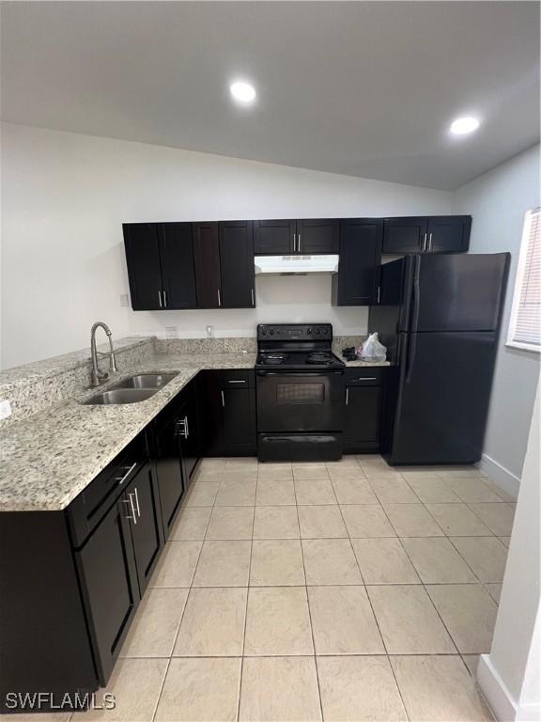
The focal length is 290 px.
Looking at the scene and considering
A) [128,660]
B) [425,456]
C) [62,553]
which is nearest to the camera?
[62,553]

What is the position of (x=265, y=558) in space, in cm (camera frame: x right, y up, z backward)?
(-3, -117, -173)

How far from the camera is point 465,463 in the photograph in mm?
2613

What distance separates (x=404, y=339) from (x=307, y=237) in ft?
4.06

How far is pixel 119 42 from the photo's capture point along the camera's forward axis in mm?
1543

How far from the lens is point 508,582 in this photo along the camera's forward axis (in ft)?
3.34

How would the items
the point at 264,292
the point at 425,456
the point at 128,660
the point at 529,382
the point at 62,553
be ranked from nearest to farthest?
1. the point at 62,553
2. the point at 128,660
3. the point at 529,382
4. the point at 425,456
5. the point at 264,292

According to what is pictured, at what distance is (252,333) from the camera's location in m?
3.15

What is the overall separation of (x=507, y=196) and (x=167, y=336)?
3.20 metres

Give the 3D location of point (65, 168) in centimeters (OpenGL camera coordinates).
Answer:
(-198, 185, -281)

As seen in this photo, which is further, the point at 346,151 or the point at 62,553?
the point at 346,151

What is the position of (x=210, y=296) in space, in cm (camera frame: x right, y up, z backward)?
(-56, 61, -277)

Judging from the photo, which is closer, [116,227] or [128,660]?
[128,660]

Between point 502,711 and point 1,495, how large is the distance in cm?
184

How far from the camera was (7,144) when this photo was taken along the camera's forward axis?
274 cm

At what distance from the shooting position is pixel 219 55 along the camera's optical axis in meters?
1.54

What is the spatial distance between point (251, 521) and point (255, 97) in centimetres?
276

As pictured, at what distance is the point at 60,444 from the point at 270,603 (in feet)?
4.15

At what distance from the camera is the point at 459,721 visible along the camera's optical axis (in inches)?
42.1

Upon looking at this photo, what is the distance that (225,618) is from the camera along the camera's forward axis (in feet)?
4.65

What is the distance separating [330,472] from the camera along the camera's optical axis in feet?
8.45

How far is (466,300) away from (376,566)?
1989mm

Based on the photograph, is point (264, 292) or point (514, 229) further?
point (264, 292)
